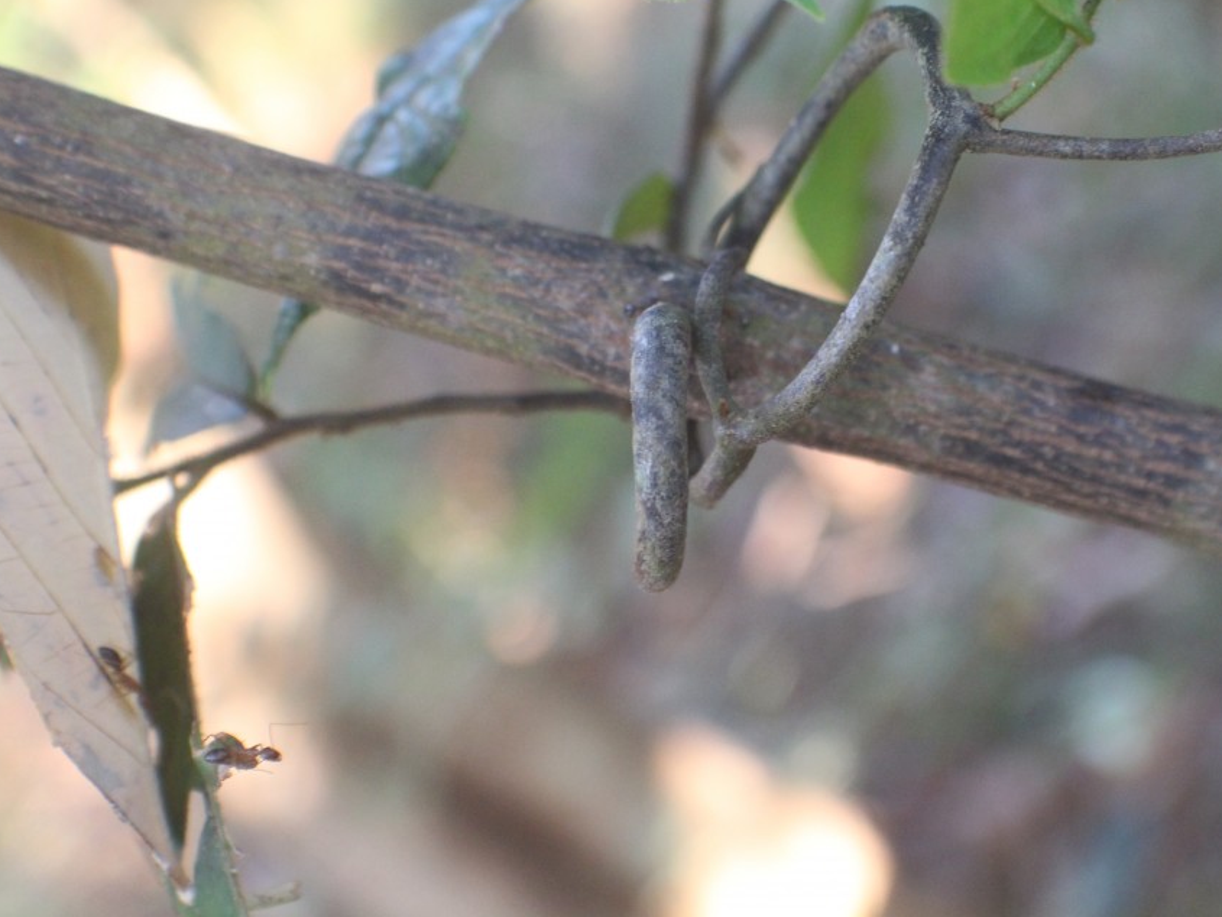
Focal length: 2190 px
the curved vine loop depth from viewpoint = 18.2 cm.
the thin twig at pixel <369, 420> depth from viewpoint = 22.7 cm.
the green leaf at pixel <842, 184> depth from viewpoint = 28.0 cm.
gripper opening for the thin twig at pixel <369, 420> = 0.2 cm.
